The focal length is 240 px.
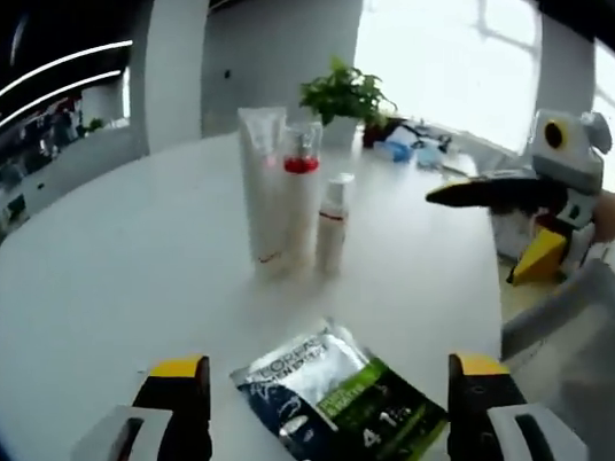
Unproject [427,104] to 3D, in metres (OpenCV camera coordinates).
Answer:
(1.050, -1.169, 1.801)

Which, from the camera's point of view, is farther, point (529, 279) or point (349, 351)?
point (349, 351)

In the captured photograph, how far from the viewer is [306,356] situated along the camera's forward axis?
19.6 centimetres

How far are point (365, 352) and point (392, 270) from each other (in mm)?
138

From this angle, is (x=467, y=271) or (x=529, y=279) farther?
(x=467, y=271)

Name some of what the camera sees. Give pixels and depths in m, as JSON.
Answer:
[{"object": "broad round white table", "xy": [138, 259], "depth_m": 0.294}, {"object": "green potted plant", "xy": [343, 93], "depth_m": 0.825}]

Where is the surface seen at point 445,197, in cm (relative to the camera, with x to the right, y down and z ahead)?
(13.0, -3.4, 20.4)

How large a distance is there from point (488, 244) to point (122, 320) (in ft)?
1.982

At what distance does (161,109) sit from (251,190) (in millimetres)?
2587

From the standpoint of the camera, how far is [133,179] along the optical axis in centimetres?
58.8

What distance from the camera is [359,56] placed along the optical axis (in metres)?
1.864

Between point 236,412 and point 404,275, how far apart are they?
25.5 centimetres

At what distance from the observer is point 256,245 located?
9.89 inches

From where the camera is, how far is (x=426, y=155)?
2.773 feet

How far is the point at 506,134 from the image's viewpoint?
1503 mm

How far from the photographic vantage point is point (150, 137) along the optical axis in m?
1.984

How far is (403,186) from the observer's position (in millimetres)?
603

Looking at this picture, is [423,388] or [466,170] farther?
[466,170]
